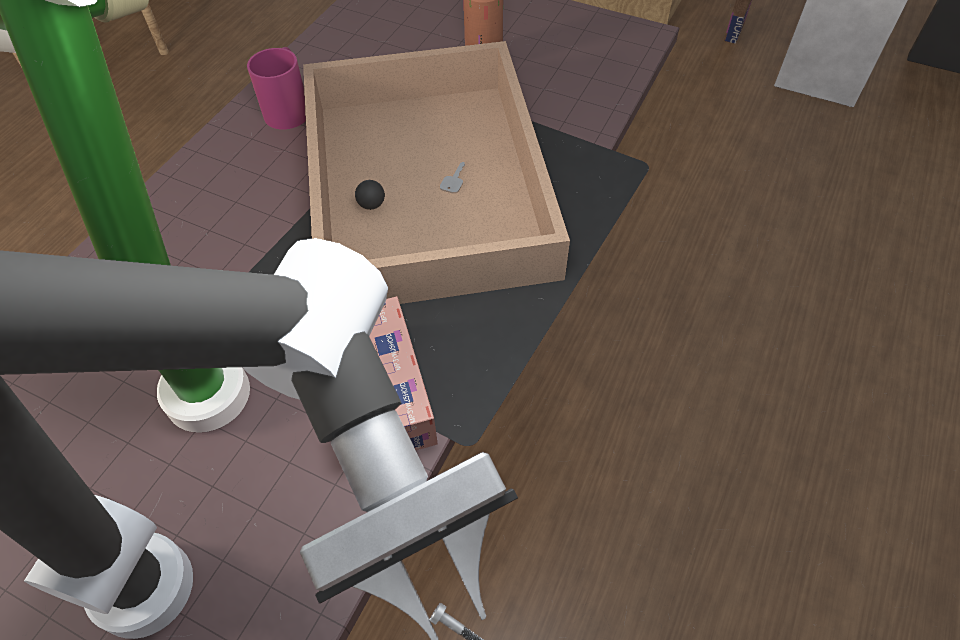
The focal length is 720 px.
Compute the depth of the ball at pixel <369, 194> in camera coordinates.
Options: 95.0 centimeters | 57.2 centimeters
95.0 centimeters
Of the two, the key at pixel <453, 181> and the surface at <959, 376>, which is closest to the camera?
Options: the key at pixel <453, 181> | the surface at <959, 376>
the key at pixel <453, 181>
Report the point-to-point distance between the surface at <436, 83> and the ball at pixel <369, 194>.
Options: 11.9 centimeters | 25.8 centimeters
25.8 centimeters
